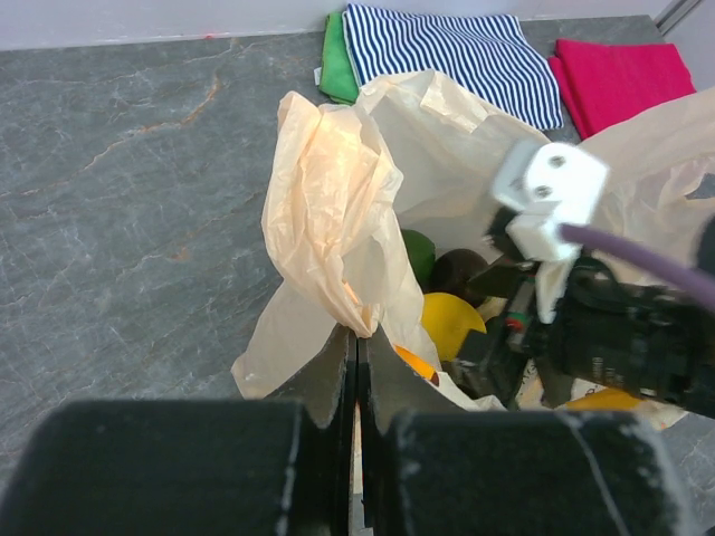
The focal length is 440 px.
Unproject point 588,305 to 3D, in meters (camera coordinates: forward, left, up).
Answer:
(0.216, -0.111, -0.018)

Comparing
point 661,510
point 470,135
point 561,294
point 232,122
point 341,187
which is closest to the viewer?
point 661,510

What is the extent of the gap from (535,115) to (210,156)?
414mm

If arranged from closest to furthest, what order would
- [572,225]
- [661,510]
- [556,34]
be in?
1. [661,510]
2. [572,225]
3. [556,34]

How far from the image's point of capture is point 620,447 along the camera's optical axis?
3.2 centimetres

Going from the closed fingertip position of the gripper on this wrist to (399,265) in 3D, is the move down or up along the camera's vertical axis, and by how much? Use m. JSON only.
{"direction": "up", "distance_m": 0.020}

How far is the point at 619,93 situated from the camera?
0.641 meters

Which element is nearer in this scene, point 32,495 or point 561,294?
point 32,495

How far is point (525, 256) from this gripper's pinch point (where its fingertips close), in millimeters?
88

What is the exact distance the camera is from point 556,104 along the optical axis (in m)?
0.587

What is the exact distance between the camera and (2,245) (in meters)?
0.390

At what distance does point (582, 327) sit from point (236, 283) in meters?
0.316

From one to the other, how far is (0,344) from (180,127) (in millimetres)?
264

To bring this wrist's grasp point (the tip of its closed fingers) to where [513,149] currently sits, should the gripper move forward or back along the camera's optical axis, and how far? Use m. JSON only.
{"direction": "forward", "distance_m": 0.045}

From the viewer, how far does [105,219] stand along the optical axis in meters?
0.419

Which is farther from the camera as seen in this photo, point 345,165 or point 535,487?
point 345,165

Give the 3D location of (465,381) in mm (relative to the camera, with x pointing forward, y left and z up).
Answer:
(220, -51, -56)

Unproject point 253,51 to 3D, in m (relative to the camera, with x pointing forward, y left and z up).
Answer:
(0.527, 0.134, 0.264)

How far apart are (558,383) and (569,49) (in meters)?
0.606

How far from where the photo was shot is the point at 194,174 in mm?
457

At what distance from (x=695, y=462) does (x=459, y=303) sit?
381mm

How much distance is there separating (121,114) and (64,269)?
177 mm

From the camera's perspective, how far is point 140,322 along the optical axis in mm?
397

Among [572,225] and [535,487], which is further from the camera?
[572,225]

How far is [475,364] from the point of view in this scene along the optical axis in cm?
20.5

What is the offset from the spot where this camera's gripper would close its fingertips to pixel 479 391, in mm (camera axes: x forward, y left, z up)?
(66, -59, -41)

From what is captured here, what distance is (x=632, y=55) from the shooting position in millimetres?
683
